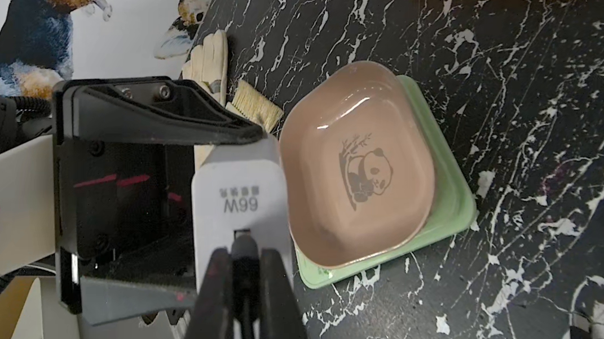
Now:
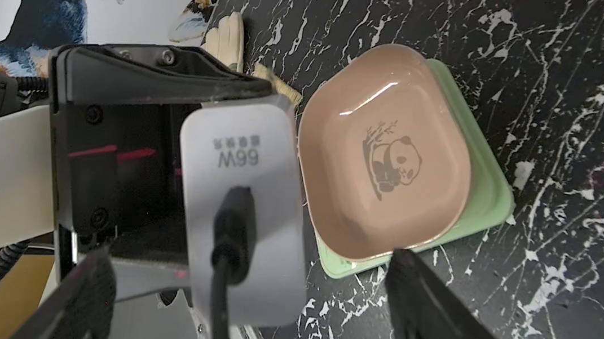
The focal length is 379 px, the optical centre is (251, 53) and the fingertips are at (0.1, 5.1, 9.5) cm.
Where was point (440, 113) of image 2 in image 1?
[409, 127]
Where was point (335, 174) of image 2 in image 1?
[313, 186]
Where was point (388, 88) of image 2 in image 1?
[362, 102]
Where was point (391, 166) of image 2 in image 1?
[365, 177]
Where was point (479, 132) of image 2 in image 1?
[445, 144]
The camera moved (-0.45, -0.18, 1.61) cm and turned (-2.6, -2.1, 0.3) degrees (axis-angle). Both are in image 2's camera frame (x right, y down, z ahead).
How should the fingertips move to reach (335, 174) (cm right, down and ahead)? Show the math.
In image 1: (313, 186)
Lens distortion: small
With the camera's turn undone = (313, 186) rotated by (2.6, 2.1, -0.3) degrees = (327, 167)
Disparity in x = 327 - 335 = -8 px, too small to triangulate
Depth by eye: about 34.8 cm
Right of the camera: about 7.8 cm
Down from the camera: about 10.4 cm
From the fingertips = (right, down, depth) - fingertips = (7.8, 10.4, 34.8) - (0.1, 5.1, 9.5) = (7.7, 5.3, 25.3) cm
If I closed now, would that point be between the fingertips? no
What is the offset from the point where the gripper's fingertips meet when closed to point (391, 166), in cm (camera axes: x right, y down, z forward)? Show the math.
In image 1: (365, 177)
Lens distortion: small
With the camera's turn undone = (365, 177) rotated by (2.6, 2.1, -0.3) degrees = (379, 159)
Disparity in x = 379 - 391 = -12 px
Pixels from centre = 379 - 251 = 128 px
Depth = (focal length * move right - pixels from centre * move ahead) / disparity = (379 * (-0.45) - 128 * 1.61) / (-12) = (-170.55 - 206.08) / (-12) = -376.63 / (-12) = 31.4 cm
Right of the camera: about 11.6 cm
Down from the camera: about 8.8 cm
From the fingertips = (right, down, depth) - fingertips = (11.6, 8.8, 31.4) - (0.1, 5.1, 9.5) = (11.5, 3.7, 21.9) cm
If I closed now, would that point be between the fingertips? no
